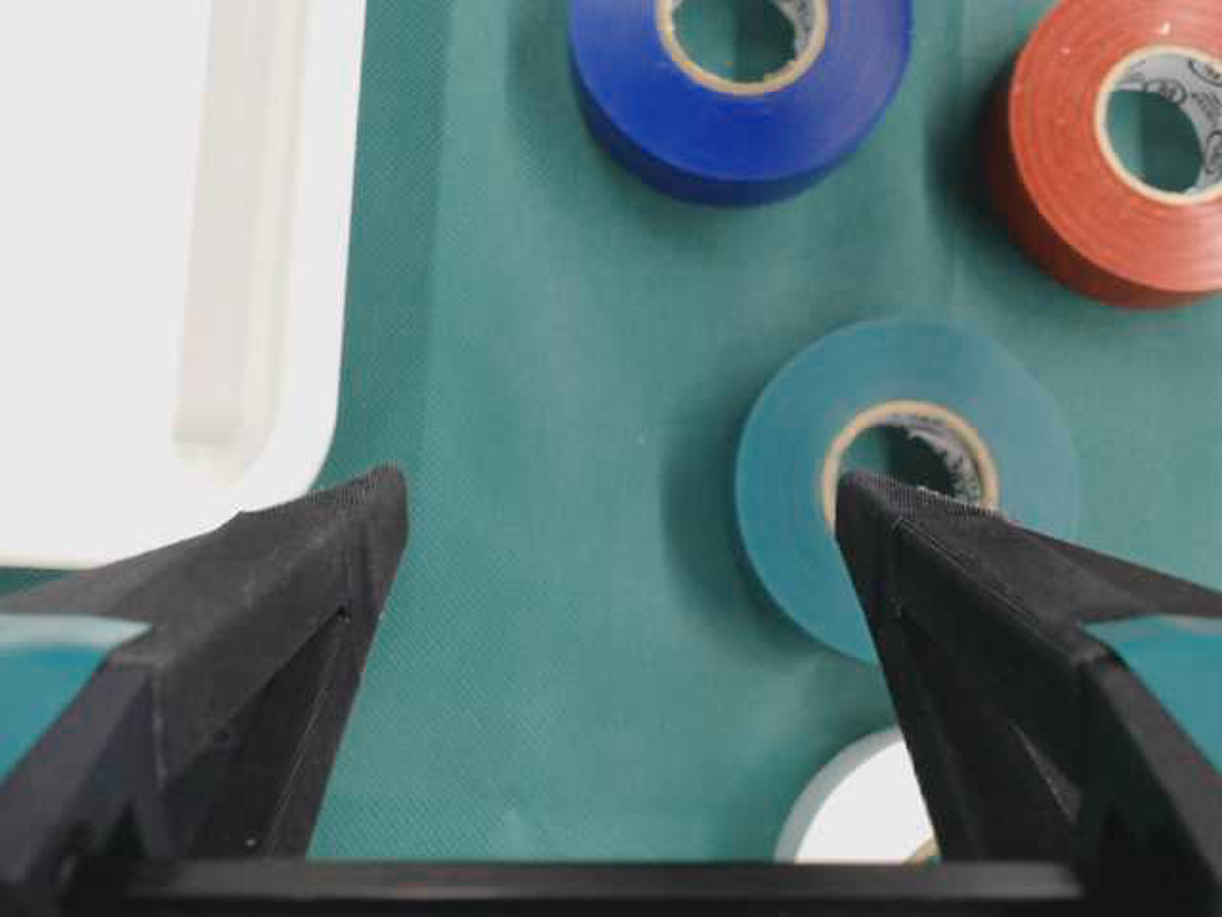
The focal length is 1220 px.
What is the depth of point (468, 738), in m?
0.257
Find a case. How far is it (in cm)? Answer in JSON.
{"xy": [153, 232], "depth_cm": 26.5}
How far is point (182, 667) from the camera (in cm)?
9.5
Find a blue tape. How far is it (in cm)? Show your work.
Location: (652, 117)
Edge pixels: (581, 102), (892, 102)
Size in pixels = 892 - 581 = 311 px
True size ≈ 6.7 cm
Depth = focal length × true size / size in pixels = 1220 × 6.7 / 311 = 26.3 cm
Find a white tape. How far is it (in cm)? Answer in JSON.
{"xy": [852, 820], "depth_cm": 24.2}
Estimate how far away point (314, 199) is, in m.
0.227
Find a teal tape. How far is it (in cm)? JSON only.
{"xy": [795, 476], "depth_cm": 25.1}
